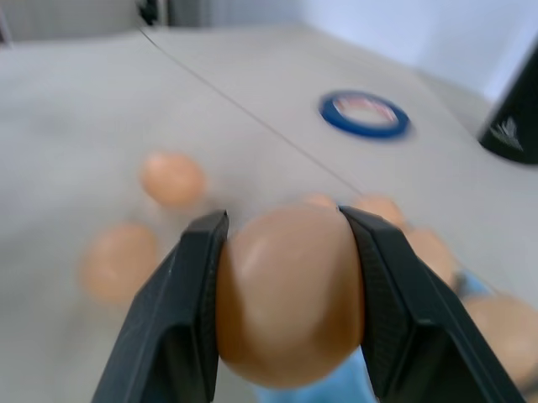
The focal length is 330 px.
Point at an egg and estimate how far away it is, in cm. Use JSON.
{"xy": [290, 306], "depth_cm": 7.0}
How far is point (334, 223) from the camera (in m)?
0.08
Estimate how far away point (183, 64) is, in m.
0.54
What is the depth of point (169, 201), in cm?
25.0
